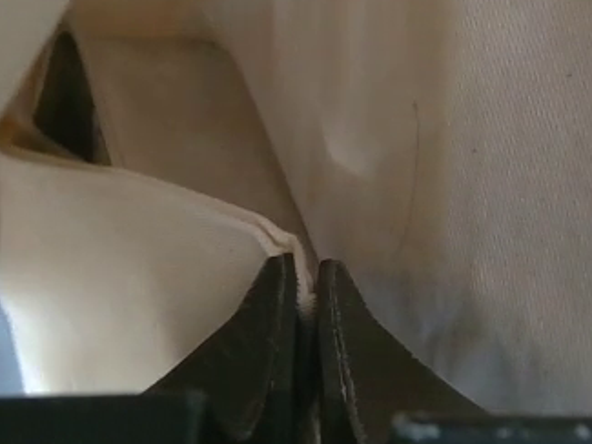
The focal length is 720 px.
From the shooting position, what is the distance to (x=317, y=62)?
16.1 cm

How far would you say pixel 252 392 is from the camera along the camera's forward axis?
8.0 cm

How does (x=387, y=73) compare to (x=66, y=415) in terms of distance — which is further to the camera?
(x=387, y=73)

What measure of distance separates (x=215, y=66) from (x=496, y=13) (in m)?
0.10

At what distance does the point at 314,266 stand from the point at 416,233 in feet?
0.11

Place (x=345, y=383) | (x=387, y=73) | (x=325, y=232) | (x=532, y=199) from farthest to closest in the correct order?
(x=325, y=232)
(x=387, y=73)
(x=532, y=199)
(x=345, y=383)

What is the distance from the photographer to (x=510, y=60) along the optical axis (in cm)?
11.2

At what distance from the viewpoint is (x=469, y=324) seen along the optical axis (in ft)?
0.41

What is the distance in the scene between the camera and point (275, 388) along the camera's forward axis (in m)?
0.08

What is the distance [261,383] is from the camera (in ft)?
0.27

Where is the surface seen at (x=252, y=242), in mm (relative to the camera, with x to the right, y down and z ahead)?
(-9, 4, 144)

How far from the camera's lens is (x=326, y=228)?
0.16 metres

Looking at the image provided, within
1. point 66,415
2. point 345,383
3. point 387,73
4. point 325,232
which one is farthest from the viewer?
point 325,232

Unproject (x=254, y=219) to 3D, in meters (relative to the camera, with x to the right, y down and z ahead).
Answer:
(-0.008, -0.001, 0.146)

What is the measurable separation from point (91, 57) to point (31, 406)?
181 millimetres

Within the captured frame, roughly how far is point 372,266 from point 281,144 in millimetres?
44

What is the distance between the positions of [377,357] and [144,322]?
0.08 m

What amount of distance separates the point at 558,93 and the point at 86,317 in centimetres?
11.7

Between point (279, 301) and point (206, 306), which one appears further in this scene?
point (206, 306)

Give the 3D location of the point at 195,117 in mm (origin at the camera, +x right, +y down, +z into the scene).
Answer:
(-26, -28, 188)

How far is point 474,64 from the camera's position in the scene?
118 millimetres

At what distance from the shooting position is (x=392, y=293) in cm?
14.4

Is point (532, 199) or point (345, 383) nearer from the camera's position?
point (345, 383)
